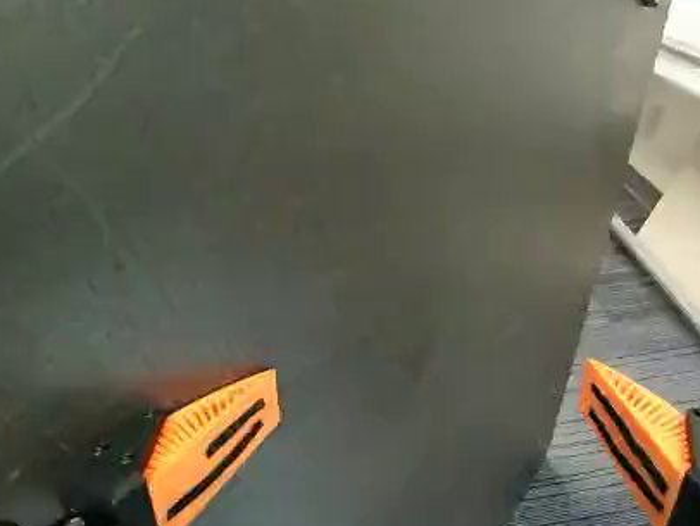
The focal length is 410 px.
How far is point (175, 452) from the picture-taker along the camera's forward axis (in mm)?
129

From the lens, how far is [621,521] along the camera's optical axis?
795 mm

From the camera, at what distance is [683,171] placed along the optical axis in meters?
1.175

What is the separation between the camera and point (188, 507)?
0.439ft

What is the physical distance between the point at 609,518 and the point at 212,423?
103.6cm

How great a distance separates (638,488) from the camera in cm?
11.9

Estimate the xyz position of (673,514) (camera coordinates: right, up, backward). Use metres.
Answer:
(0.092, -0.072, -0.101)

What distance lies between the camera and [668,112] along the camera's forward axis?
138.2cm

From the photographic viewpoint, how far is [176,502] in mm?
128

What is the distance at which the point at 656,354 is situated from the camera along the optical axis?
1.065m

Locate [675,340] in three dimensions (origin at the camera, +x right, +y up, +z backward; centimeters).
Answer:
(97.0, -23.1, -108.4)
